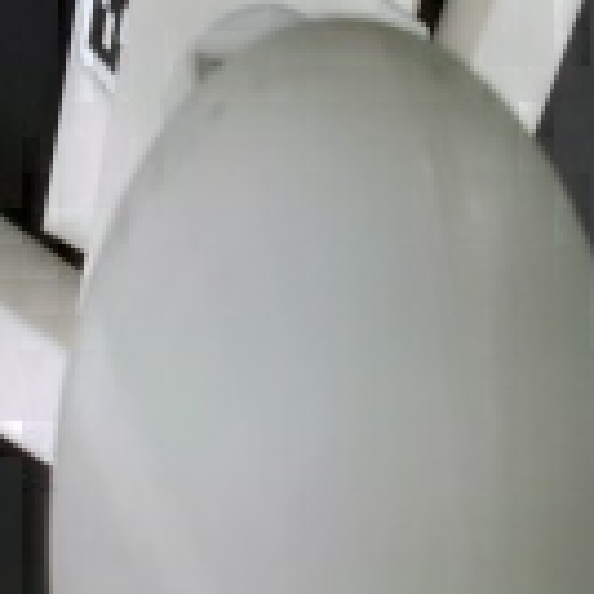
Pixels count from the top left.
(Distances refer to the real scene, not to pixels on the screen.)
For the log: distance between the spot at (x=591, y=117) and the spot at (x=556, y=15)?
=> Around 0.049 metres, point to point.
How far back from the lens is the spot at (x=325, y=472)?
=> It's about 0.061 metres away.
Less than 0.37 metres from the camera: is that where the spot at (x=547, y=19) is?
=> Yep
